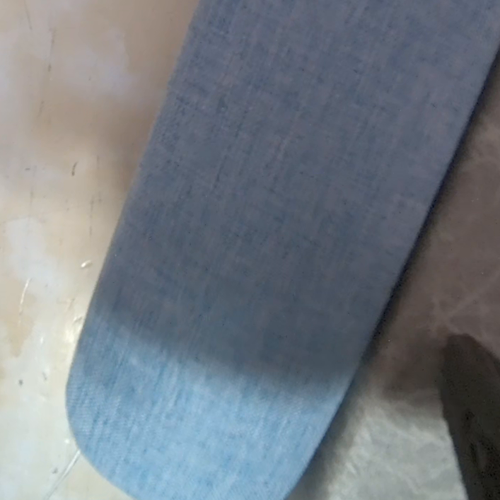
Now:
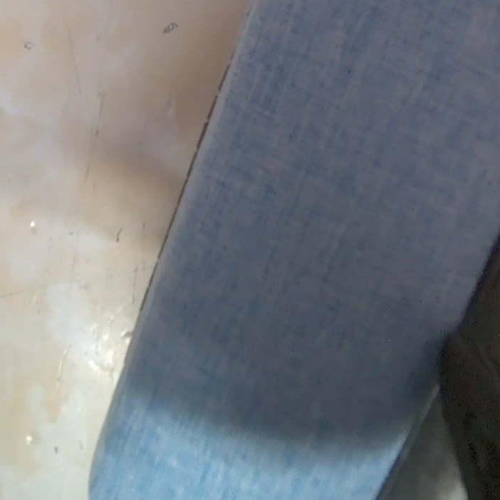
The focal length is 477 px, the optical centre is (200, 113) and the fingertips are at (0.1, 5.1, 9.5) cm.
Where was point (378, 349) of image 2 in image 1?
[322, 262]
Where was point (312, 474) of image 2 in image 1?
[261, 386]
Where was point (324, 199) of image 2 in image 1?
[271, 112]
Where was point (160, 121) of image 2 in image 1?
[111, 53]
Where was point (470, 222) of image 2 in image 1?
[414, 143]
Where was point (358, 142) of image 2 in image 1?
[302, 59]
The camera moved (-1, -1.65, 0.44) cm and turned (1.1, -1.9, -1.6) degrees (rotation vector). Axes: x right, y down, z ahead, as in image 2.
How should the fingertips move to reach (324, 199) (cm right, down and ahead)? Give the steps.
In image 1: (271, 112)
Lens distortion: small
With the camera's turn undone = (271, 112) rotated by (-1.1, 1.9, 1.6) degrees = (287, 123)
Disparity in y = 123 - 199 = -76 px
Pixels from centre = 123 - 113 = 10 px
Depth = (focal length * move down - pixels from centre * move ahead) / disparity = (477 * (-1.65) - 10 * 0.44) / (-76) = (-787.05 - 4.4) / (-76) = -791.45 / (-76) = 10.4 cm
Right of the camera ~ 2.7 cm
Down from the camera ~ 1.7 cm
From the fingertips = (right, down, depth) - fingertips = (2.7, 1.7, 10.4) - (0.1, 5.1, 9.5) = (2.6, -3.4, 0.9) cm
Would the fingertips close on that exact spot? no
